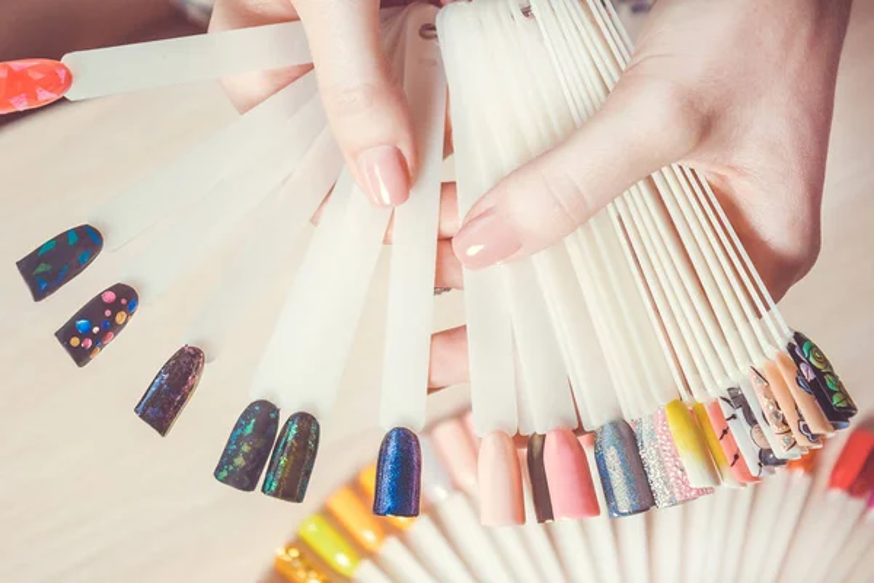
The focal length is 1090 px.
(1) Does the width of the nude polish nail at (500, 481) exceed 2.4 centimeters?
A) No
B) Yes
Solution: A
(2) How long is the nude polish nail at (500, 481) (centimetres)?
Solution: 2.3 centimeters
(3) From this vantage point, how far off is the floral pattern nail tip at (820, 379)?
A) 25.2 centimeters
B) 53.3 centimeters
C) 36.6 centimeters
Solution: A
(4) To grasp the polka dot nail tip at (98, 322), what opening width is needed (centimetres)?
Solution: 1.1 centimeters
(5) What's the z-distance of the polka dot nail tip at (98, 322) from the camera?
A) 6.1 centimeters
B) 12.9 centimeters
C) 27.4 centimeters
Solution: C
